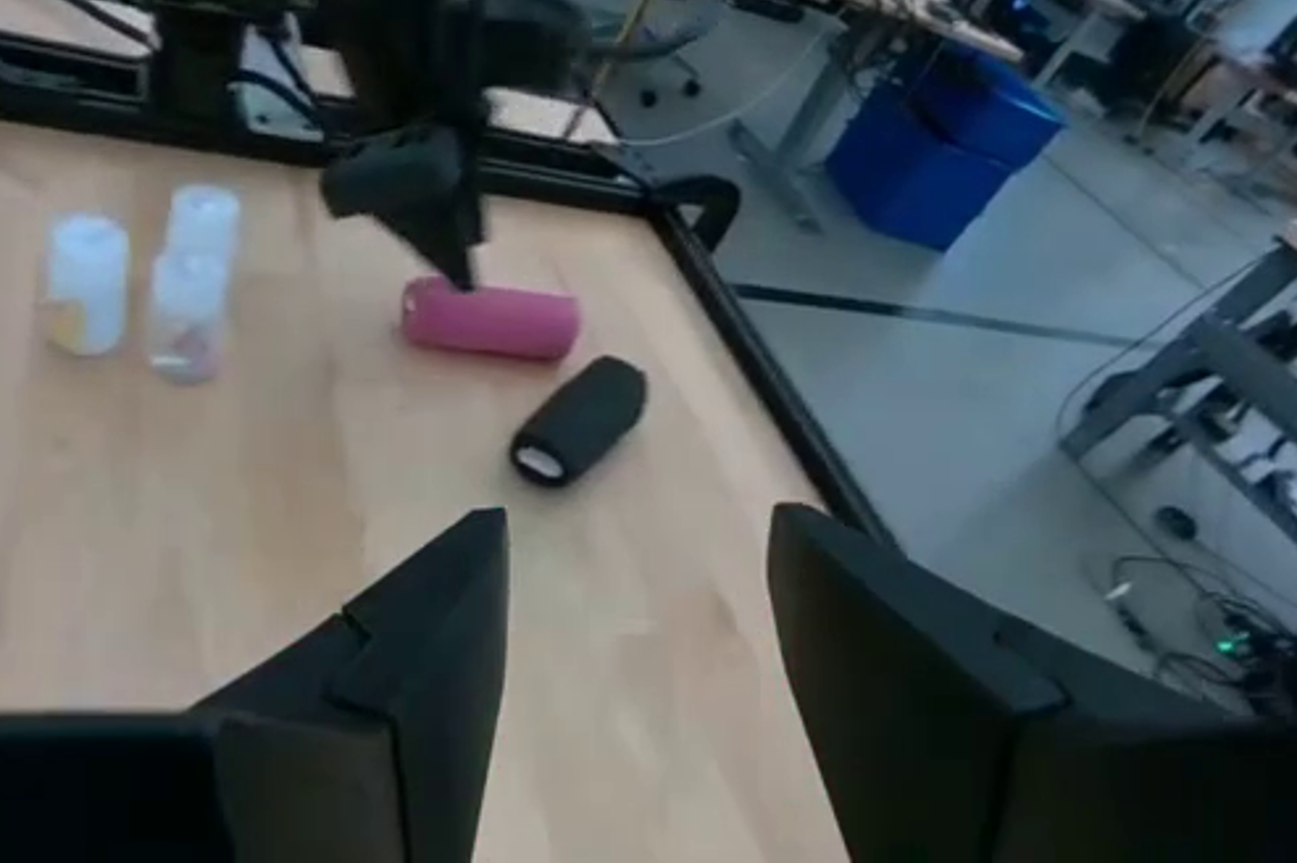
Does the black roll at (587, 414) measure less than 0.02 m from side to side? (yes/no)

No

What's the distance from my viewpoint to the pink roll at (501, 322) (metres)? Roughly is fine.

Approx. 0.51 m

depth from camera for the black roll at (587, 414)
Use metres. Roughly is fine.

Approx. 0.47 m

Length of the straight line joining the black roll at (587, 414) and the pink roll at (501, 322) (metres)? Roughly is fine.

Approx. 0.08 m

